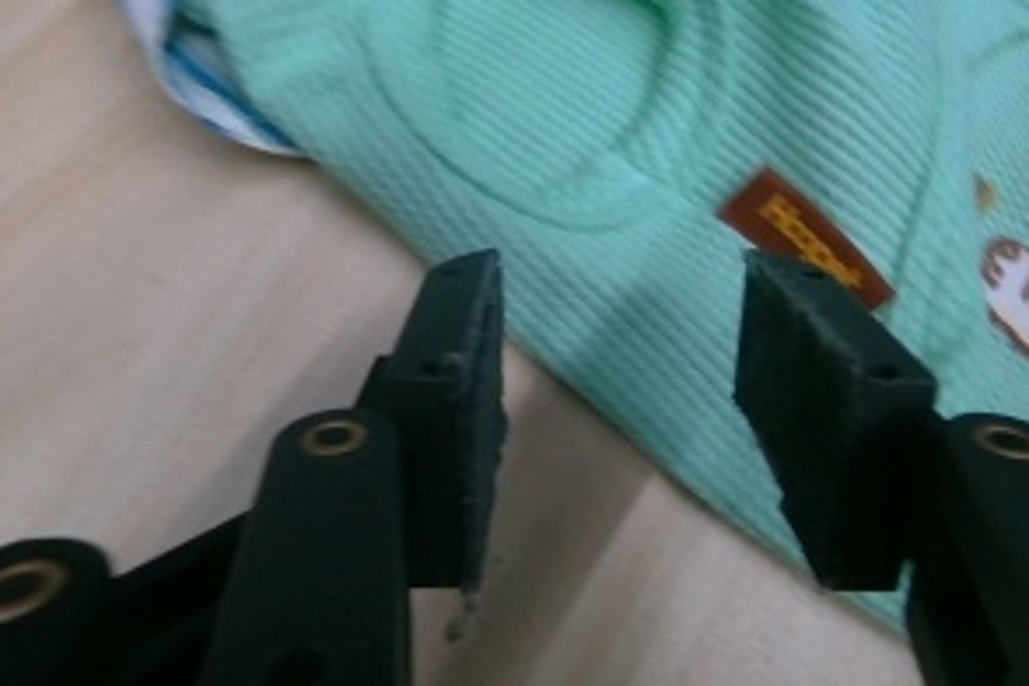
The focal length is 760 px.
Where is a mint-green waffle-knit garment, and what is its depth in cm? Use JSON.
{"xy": [554, 33], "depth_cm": 14.1}
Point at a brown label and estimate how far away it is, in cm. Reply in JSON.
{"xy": [775, 218], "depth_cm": 12.6}
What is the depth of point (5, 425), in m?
0.113
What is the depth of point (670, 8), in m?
0.139
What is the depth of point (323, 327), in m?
0.124
